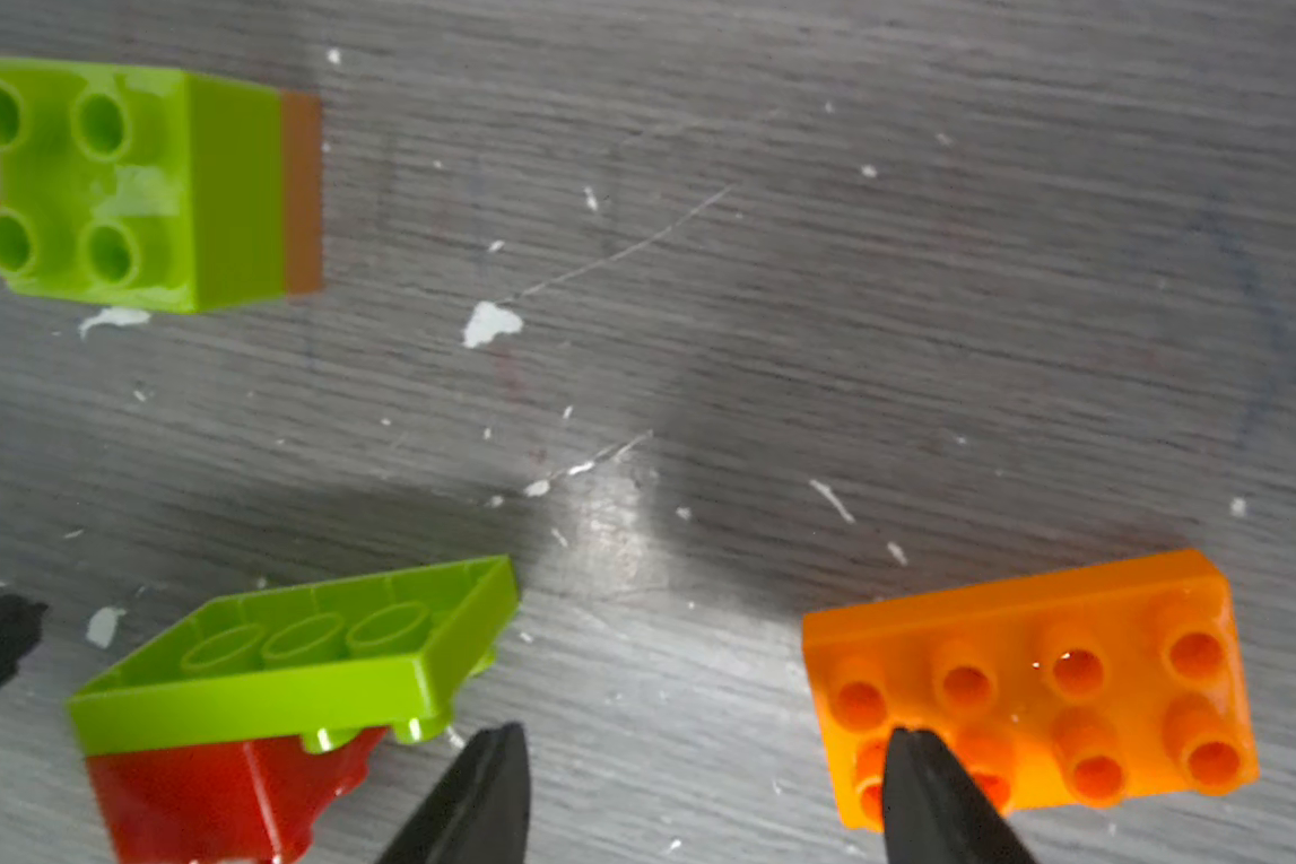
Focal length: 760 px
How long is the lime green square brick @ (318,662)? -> around 0.063 m
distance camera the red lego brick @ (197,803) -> It's about 0.114 m away.
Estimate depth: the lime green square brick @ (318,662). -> It's 0.111 m away.
